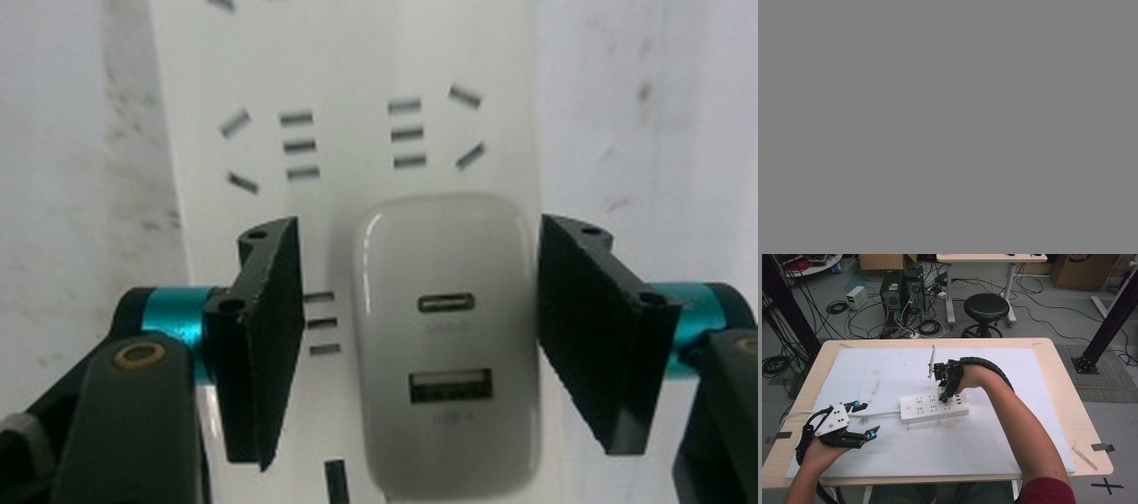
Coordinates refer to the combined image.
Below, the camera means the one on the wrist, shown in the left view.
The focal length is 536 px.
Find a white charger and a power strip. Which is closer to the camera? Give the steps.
White charger: at (451, 347), depth ≈ 9.9 cm
Power strip: at (348, 107), depth ≈ 12.3 cm
Depths: 9.9 < 12.3
Closer: white charger
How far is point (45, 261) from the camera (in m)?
0.157
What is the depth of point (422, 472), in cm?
10.0
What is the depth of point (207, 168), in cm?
12.5
